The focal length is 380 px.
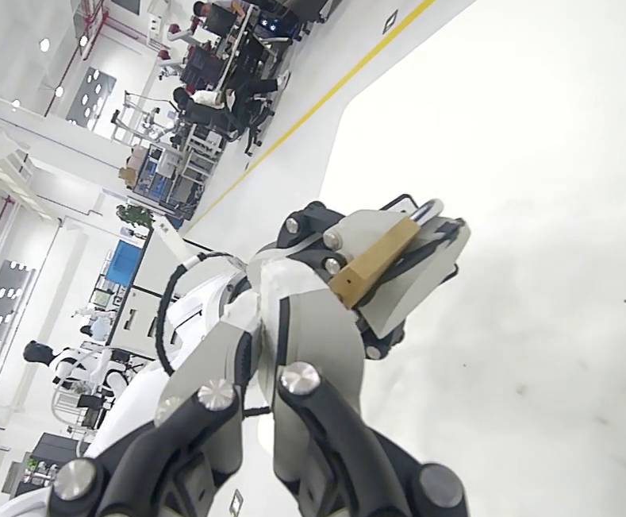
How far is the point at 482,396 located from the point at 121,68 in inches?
273.22

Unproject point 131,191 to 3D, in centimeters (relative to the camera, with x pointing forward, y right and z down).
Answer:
(463.1, -229.6, -89.0)

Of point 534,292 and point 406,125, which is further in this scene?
point 406,125

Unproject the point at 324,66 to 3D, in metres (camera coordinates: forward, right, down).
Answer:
(3.266, 0.099, -1.572)

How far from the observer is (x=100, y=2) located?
217.10 inches

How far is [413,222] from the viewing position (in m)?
0.148

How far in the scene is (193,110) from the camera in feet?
13.585

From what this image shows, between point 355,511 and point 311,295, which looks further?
point 311,295

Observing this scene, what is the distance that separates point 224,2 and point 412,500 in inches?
192.44

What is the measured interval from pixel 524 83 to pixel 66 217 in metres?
6.421

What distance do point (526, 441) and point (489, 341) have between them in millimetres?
74

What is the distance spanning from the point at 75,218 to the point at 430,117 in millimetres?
6239

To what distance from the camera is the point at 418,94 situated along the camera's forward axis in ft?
1.718

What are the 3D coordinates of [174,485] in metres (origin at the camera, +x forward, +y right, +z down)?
(0.066, -0.026, 0.044)

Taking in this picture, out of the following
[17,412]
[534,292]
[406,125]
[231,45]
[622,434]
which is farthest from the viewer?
[17,412]

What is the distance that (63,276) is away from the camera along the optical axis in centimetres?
528.5

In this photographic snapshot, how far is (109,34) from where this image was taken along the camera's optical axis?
5.627 metres

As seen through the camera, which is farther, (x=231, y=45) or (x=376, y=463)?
(x=231, y=45)

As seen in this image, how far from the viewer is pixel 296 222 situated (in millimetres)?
196

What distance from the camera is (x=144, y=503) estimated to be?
0.057 meters

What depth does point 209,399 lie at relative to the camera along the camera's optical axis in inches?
3.09

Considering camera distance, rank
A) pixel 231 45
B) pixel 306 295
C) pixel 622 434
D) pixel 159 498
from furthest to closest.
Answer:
pixel 231 45, pixel 622 434, pixel 306 295, pixel 159 498

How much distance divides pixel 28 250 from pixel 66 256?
57.9 centimetres
